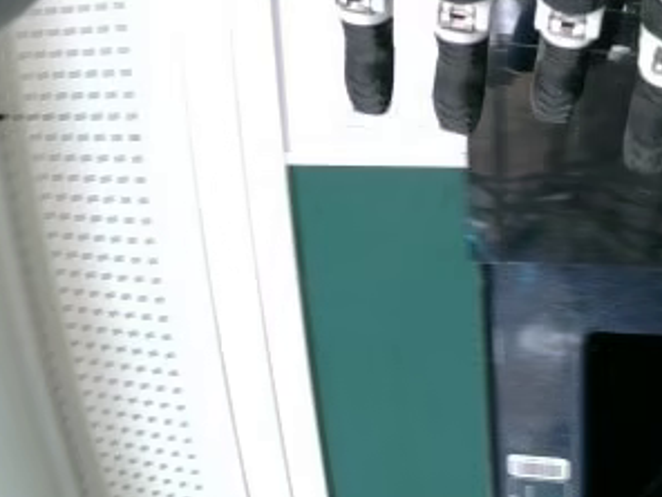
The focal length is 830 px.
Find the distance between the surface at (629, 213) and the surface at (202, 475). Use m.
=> Roughly 0.774 m
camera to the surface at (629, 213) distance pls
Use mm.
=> Roughly 232 mm
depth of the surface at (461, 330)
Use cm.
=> Roughly 76.1 cm
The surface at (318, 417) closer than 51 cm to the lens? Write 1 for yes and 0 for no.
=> 0
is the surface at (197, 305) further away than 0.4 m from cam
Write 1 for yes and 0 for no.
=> 1
